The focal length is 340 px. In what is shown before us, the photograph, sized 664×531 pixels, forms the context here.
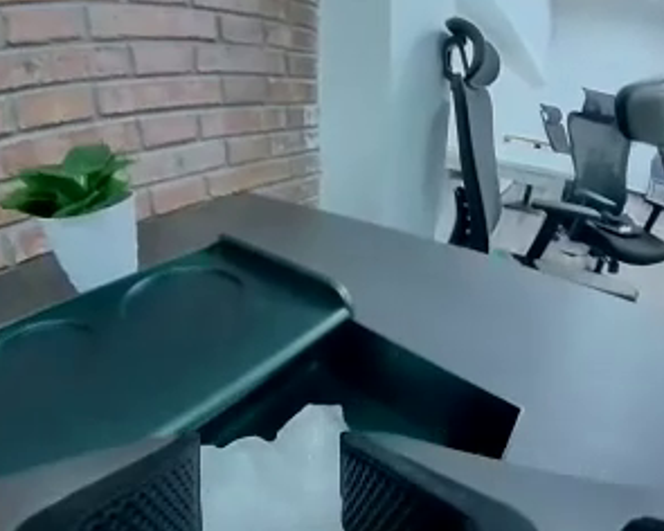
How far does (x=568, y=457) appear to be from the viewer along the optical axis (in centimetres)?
19.7

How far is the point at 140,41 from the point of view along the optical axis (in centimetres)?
43.4

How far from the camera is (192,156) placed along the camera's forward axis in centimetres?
58.5

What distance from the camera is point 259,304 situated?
20.8cm

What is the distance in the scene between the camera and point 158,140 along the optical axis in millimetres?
519

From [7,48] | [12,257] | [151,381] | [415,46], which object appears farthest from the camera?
[415,46]

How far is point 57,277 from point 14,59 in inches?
12.17

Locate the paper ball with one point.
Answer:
(273,514)

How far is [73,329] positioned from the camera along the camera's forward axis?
16.8 centimetres

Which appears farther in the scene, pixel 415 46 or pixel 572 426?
pixel 415 46

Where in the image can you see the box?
[437,408]

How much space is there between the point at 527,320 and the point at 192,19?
68.5cm

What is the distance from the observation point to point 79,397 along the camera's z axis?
0.13 m

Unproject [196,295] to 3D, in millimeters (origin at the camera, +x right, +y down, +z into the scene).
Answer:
(-89, 20, 212)

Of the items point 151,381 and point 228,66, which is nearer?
point 151,381

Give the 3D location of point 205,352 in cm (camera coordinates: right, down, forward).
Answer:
(-6.6, 4.6, 16.7)

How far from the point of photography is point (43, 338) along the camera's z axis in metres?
0.16

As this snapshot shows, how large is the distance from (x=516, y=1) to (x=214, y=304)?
2.53 metres

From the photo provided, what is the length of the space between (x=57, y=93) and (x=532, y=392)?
66.1 cm
